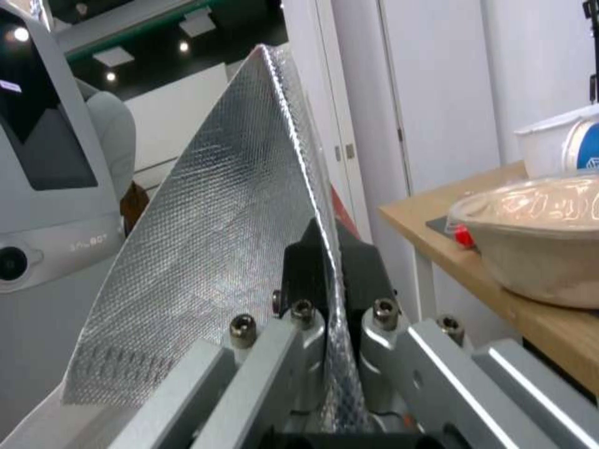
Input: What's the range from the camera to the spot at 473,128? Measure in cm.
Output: 127 centimeters
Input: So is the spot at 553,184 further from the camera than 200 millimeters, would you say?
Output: yes
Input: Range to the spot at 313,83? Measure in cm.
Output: 116 centimeters
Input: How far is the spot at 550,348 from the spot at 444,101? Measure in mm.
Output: 1175 millimeters
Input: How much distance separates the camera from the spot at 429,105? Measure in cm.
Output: 124 centimeters
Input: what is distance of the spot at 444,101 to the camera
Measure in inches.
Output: 49 inches
